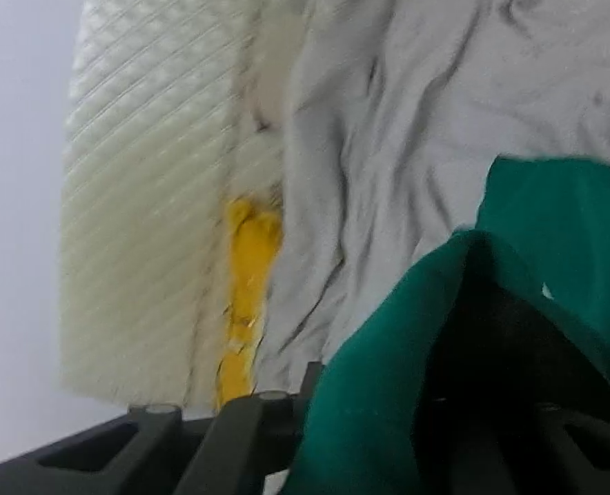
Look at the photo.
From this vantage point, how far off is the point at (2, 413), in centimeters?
approximately 130.7 cm

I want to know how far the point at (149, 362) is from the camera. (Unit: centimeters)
approximately 123.2 cm

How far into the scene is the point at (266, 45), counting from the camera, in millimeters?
approximately 985 mm

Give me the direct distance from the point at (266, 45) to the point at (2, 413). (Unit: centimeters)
approximately 130.5 cm

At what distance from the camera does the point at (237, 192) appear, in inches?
approximately 43.6 in

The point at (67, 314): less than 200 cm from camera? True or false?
true

